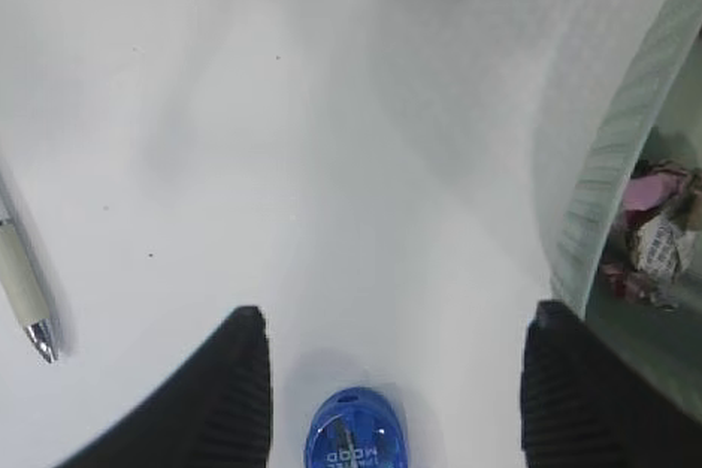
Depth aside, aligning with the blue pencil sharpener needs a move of 1.1 cm to the left and 12.8 cm down.
